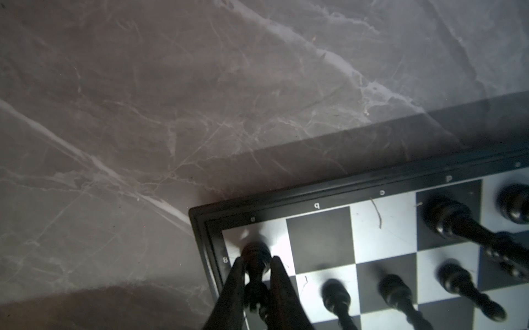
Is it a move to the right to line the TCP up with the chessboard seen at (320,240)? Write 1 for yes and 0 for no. 1
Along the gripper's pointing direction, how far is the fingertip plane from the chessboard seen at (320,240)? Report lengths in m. around 0.014m
